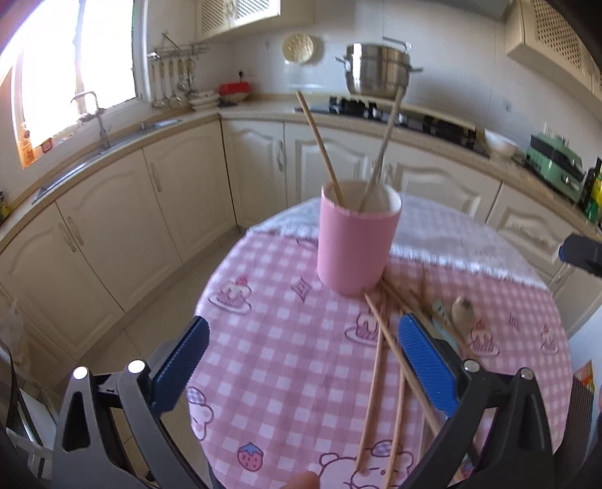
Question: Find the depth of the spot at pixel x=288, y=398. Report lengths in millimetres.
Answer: Roughly 173 millimetres.

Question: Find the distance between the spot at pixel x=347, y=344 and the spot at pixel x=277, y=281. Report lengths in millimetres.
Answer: Roughly 111 millimetres.

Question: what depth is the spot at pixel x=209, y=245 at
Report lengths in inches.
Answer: Roughly 50.1 inches.

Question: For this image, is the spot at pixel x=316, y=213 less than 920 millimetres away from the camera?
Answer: Yes.

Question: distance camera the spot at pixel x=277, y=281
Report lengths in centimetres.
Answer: Roughly 27.4 centimetres.

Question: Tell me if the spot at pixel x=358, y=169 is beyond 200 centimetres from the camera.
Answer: No.

